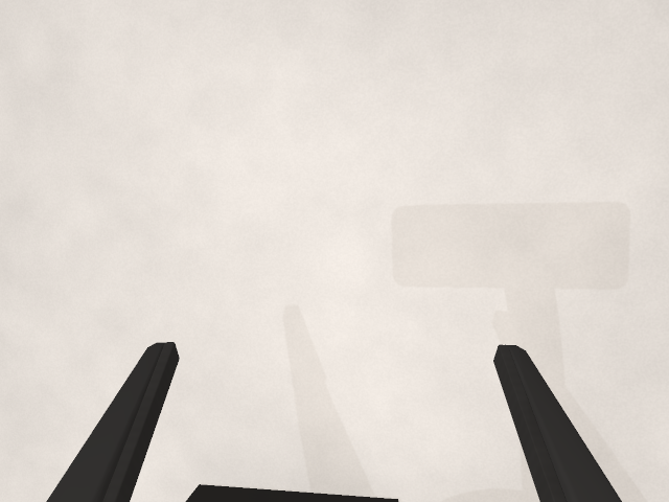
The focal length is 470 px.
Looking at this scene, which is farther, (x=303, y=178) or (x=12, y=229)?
(x=12, y=229)

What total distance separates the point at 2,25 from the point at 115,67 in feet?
0.170

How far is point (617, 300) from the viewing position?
5.97 inches

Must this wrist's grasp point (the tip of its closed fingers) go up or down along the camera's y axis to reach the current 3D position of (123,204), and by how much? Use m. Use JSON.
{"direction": "up", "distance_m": 0.040}

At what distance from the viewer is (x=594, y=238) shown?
0.151 metres

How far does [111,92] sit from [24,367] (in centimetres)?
12.1

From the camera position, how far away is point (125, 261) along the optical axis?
0.603ft

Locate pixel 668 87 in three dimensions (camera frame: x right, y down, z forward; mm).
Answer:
(102, -50, 143)

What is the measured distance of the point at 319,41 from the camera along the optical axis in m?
0.161

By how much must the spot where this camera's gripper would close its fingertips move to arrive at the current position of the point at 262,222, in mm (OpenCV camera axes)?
(-27, -32, 69)

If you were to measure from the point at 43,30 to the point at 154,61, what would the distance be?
48mm

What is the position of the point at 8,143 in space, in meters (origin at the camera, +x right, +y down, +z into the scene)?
(-0.131, -0.043, 0.188)

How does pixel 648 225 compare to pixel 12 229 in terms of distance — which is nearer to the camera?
pixel 648 225

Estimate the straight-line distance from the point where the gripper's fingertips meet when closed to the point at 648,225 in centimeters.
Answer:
11.3

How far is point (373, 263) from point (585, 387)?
82 millimetres

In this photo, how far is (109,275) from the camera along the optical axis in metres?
0.186

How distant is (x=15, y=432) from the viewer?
0.203m

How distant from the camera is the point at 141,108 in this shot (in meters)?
0.176

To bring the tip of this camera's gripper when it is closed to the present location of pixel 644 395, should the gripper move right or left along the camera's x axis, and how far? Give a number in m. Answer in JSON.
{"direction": "right", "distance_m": 0.102}

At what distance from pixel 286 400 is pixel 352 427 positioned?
2.7 cm

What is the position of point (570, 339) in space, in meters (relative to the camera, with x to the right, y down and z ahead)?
(0.079, 0.030, 0.156)

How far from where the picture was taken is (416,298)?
0.164m

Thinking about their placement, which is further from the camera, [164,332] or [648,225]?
[164,332]

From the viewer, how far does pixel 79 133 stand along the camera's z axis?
0.182 m

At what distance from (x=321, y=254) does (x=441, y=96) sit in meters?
0.068
